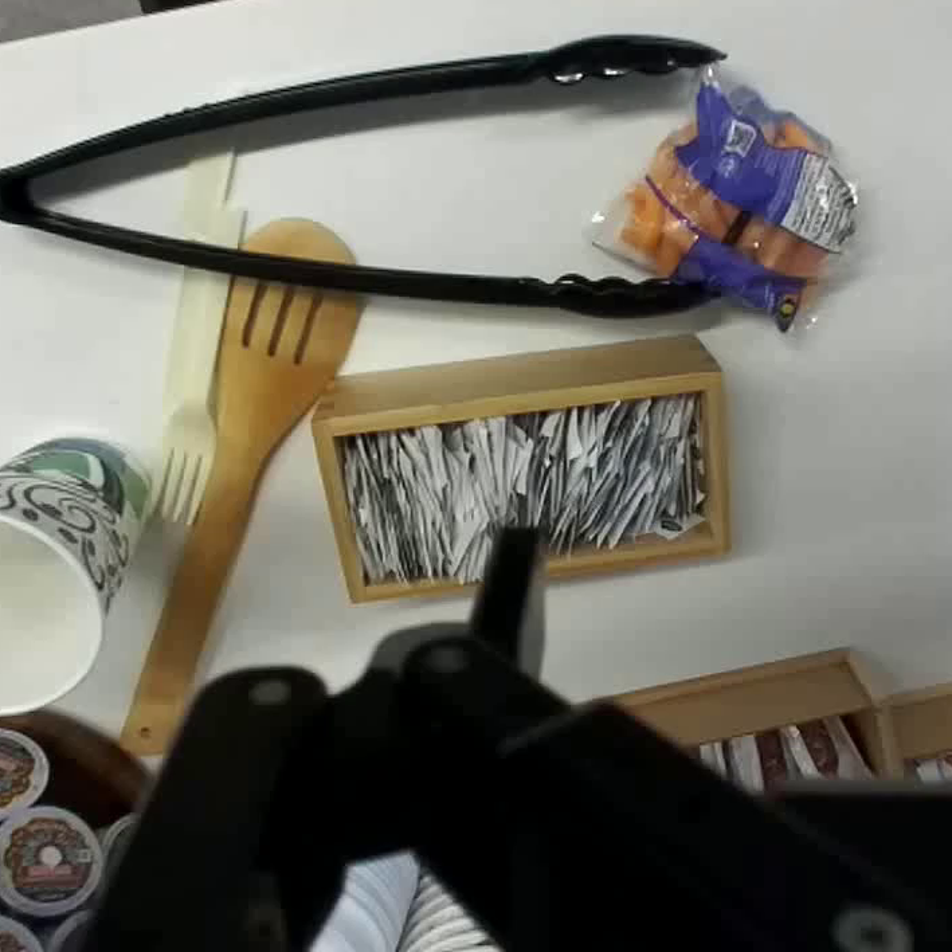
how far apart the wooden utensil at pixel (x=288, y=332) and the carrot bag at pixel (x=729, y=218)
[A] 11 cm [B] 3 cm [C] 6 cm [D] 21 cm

D

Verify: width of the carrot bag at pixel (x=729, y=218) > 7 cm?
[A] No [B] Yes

B

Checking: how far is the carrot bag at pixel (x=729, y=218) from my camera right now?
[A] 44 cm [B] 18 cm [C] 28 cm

A

